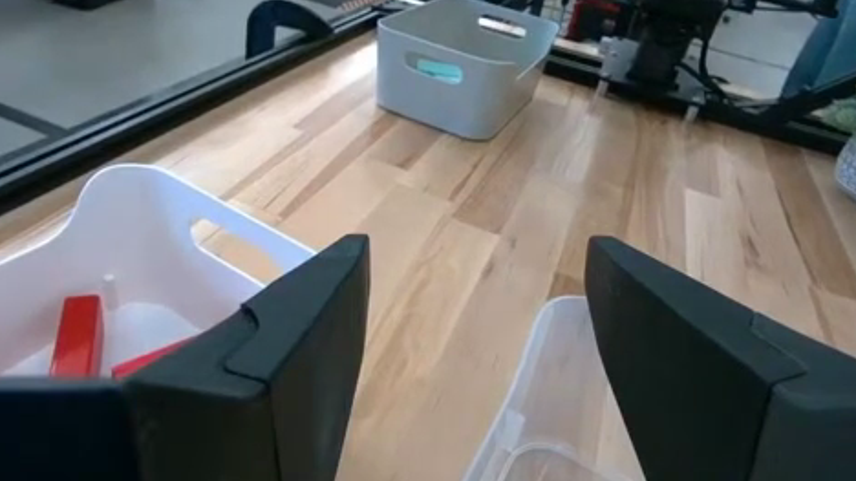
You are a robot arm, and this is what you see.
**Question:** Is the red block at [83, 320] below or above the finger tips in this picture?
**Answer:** Below

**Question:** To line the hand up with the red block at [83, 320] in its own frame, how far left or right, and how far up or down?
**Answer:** Left 0.168 m, down 0.101 m

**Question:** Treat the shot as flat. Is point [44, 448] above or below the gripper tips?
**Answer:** Below

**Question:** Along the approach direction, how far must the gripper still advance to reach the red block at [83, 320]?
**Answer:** 0.126 m

